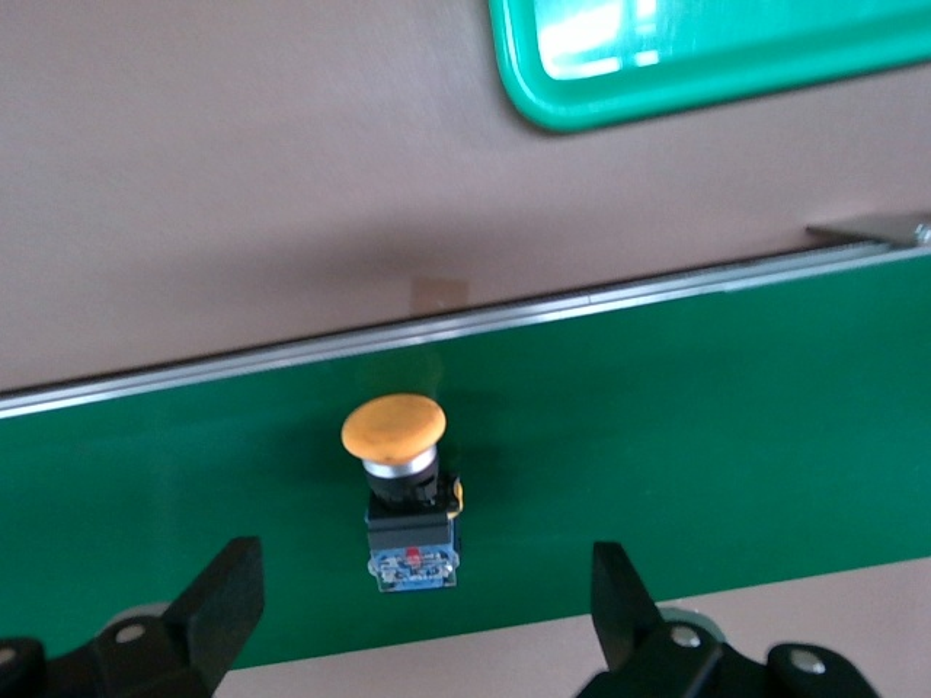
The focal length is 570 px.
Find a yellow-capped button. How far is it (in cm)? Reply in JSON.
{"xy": [393, 428], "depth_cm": 21.0}
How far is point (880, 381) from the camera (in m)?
0.233
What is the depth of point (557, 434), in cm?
23.4
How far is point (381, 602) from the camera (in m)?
0.258
